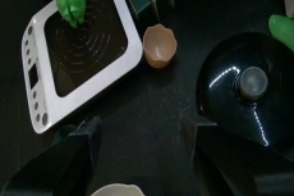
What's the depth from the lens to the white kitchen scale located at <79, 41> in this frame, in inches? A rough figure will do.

The distance from the camera to the white kitchen scale located at <79, 41> is 11in.

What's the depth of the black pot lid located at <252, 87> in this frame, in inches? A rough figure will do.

The distance from the camera to the black pot lid located at <252, 87> is 8in.

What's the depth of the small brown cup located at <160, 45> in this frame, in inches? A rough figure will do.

The distance from the camera to the small brown cup located at <160, 45> is 10in.

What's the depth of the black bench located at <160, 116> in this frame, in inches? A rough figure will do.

The distance from the camera to the black bench located at <160, 116> is 10in.

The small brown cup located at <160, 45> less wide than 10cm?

Yes

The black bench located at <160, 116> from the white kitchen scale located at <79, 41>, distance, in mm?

The segment joining the black bench located at <160, 116> and the white kitchen scale located at <79, 41> has a length of 138mm.

